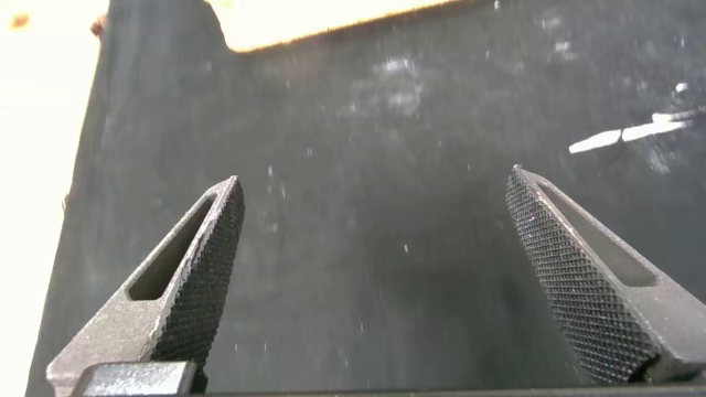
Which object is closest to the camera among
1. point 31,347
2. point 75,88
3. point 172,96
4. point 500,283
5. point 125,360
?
point 125,360

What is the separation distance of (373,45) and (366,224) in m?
0.216

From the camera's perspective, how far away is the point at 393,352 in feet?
0.831

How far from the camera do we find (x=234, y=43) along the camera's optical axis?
1.377 feet

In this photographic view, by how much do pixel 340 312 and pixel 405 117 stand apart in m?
0.191

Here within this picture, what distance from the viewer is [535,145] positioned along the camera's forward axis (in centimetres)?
31.2

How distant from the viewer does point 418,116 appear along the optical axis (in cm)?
34.4

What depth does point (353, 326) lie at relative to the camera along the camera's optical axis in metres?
0.265

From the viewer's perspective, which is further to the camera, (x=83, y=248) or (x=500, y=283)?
(x=83, y=248)

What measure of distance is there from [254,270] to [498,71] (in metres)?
0.301

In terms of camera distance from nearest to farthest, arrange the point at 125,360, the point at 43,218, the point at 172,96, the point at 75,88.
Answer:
the point at 125,360
the point at 43,218
the point at 172,96
the point at 75,88

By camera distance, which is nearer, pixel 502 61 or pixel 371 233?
pixel 371 233

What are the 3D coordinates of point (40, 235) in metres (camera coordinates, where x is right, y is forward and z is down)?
(-0.295, 0.340, 0.037)

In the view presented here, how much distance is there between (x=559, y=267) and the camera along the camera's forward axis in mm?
93

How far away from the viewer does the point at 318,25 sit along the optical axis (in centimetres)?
41.3

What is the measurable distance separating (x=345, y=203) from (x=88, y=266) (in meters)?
0.240

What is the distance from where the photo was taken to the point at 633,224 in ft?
0.887

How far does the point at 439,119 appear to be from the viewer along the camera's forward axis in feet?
1.109

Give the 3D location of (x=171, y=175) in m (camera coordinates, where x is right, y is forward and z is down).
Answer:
(-0.173, 0.352, -0.021)

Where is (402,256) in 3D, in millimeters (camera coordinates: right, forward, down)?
(44, 284, 47)

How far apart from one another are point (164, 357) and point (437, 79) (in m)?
0.352

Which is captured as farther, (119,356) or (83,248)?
(83,248)

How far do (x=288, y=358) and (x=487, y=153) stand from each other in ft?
0.773
